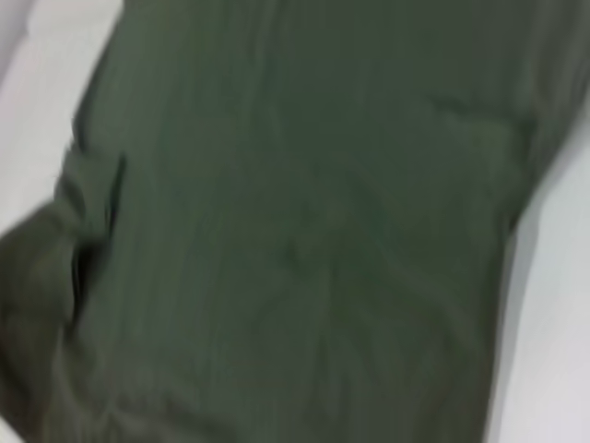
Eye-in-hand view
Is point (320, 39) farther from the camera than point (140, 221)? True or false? False.
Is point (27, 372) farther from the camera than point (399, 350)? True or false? True.
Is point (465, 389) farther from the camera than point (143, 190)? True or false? False.
